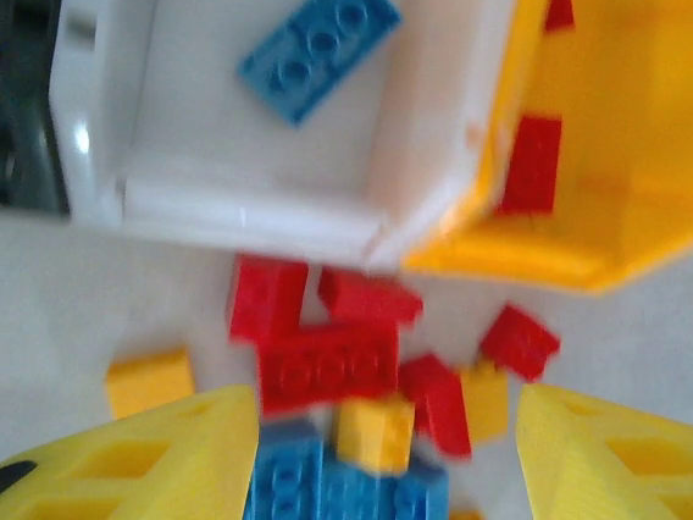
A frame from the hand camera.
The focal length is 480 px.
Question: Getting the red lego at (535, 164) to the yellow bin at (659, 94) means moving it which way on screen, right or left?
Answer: right

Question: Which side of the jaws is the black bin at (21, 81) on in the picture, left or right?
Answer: left

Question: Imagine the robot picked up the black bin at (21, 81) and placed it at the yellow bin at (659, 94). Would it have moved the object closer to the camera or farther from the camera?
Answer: farther

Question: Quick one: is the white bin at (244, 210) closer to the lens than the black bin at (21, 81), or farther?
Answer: farther

